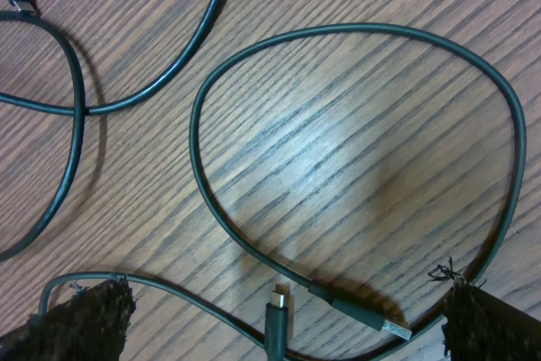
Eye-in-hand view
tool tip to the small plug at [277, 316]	6.6 cm
